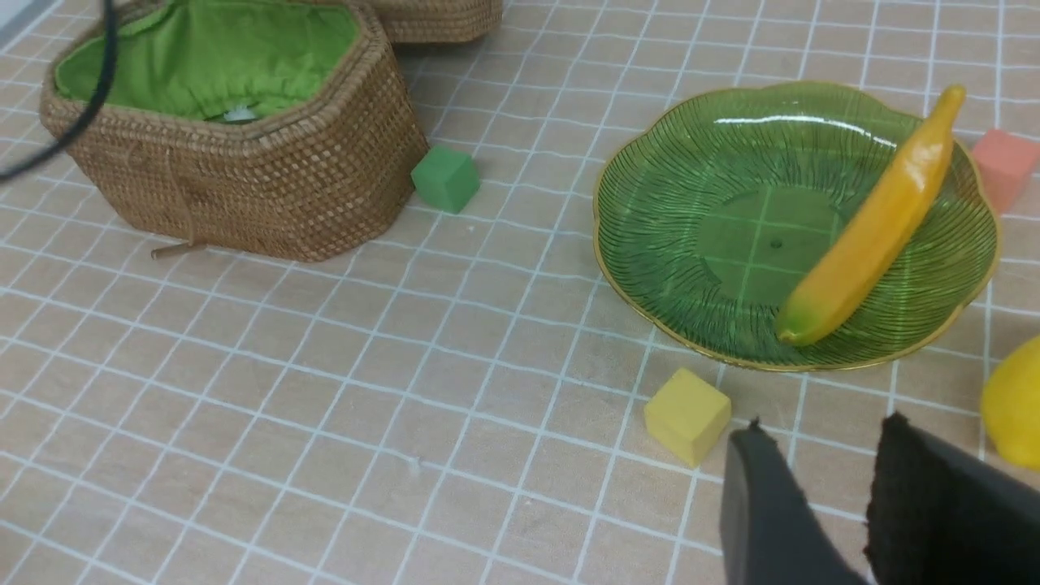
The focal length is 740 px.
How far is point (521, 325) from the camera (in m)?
0.512
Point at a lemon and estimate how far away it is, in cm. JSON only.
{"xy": [1012, 387], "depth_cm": 37.1}
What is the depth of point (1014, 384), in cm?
37.0
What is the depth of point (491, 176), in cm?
60.9
